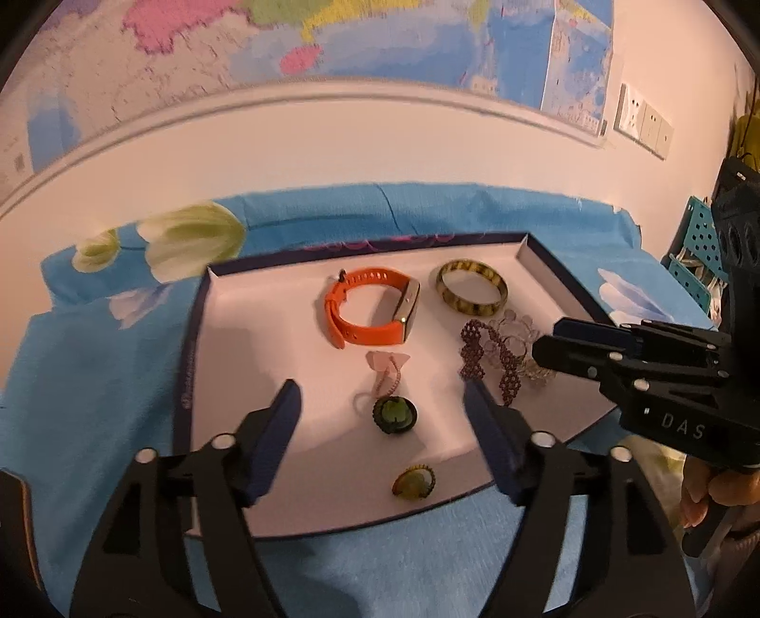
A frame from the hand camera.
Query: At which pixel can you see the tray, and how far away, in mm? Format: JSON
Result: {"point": [200, 333], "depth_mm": 163}
